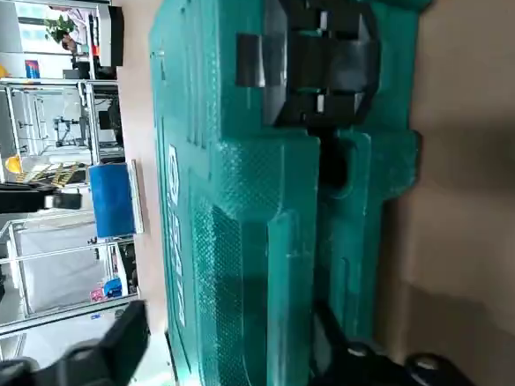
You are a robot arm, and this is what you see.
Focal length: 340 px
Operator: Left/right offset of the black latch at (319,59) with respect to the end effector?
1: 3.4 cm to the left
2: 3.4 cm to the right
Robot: 2
